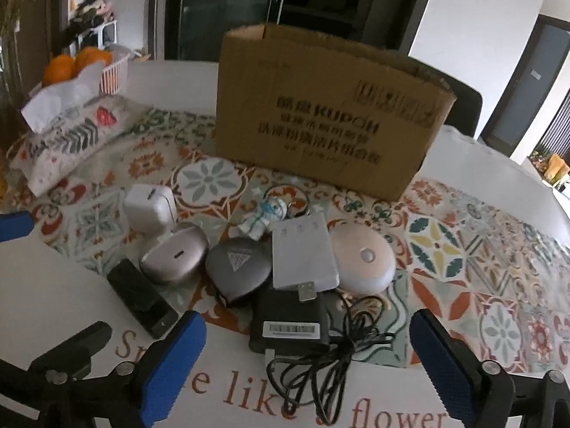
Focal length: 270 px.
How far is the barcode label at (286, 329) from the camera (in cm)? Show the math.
Actual span ≈ 3.7 cm
Opposite edges: (263, 329), (320, 331)
Span in pixels = √((320 - 263)² + (331 - 329)²) = 57 px
Distance = focal length × actual span / span in pixels = 270 × 3.7 / 57 = 17.5 cm
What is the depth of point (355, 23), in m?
1.152
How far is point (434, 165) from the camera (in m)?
0.410
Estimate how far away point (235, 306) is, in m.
0.192
